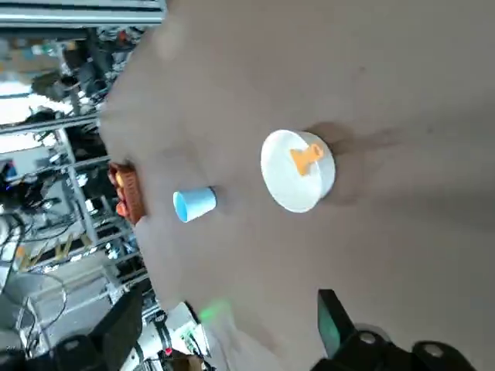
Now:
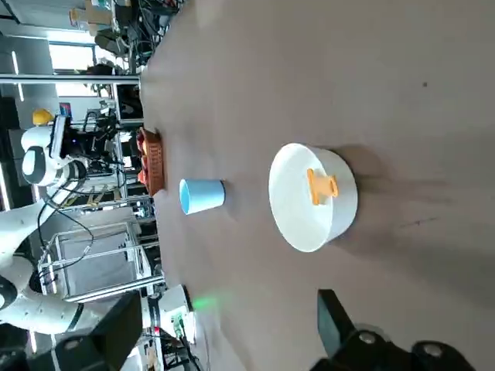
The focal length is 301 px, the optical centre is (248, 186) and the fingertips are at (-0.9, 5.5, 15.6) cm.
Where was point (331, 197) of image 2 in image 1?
[316, 161]
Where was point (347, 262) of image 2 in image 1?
[337, 213]
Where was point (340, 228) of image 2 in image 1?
[327, 184]
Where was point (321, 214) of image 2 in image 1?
[308, 182]
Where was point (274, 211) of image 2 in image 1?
[270, 188]
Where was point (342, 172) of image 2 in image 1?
[319, 142]
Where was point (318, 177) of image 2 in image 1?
[300, 153]
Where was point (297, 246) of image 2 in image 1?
[296, 210]
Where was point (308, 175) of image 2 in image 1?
[291, 155]
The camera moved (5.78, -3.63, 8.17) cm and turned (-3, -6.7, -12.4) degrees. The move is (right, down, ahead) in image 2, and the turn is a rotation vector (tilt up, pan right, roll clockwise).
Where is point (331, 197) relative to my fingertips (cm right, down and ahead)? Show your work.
Match in image 1: (316, 161)
Lens distortion: small
Corrected for the turn = (316, 161) rotated by (3, 6.7, 12.4) degrees = (360, 164)
Parallax in y = 164 − 197 = -33 px
Pixels from centre = 164 − 186 = -22 px
Depth = (focal length × move down − pixels from centre × move ahead) / parallax = (301 × (-3.63) − (-22) × 8.17) / (-33) = (-1092.63 − (-179.74)) / (-33) = -912.89 / (-33) = 27.7 cm
Right of the camera = (x − centre x) × depth / focal length = (331 − 248) × 27.7 / 301 = 7.6 cm
Down from the camera = (y − centre y) × depth / focal length = (197 − 186) × 27.7 / 301 = 1.0 cm
From the fingertips = (right, down, depth) − fingertips = (7.6, 1.0, 27.7) − (-0.9, 5.5, 15.6) = (8.5, -4.5, 12.1) cm
Between the fingers? no
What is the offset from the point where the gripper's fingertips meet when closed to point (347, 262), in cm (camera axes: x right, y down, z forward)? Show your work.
Match in image 1: (337, 213)
Lens distortion: small
Corrected for the turn = (337, 213) rotated by (3, 6.7, 12.4) degrees = (369, 221)
Parallax in y = 221 − 262 = -41 px
Pixels from centre = 221 − 186 = 35 px
Depth = (focal length × move down − pixels from centre × move ahead) / parallax = (301 × (-3.63) − 35 × 8.17) / (-41) = (-1092.63 − 285.95) / (-41) = -1378.58 / (-41) = 33.6 cm
Right of the camera = (x − centre x) × depth / focal length = (347 − 248) × 33.6 / 301 = 11.1 cm
Down from the camera = (y − centre y) × depth / focal length = (262 − 186) × 33.6 / 301 = 8.5 cm
From the fingertips = (right, down, depth) − fingertips = (11.1, 8.5, 33.6) − (-0.9, 5.5, 15.6) = (12.0, 3.0, 18.0) cm
Between the fingers? no
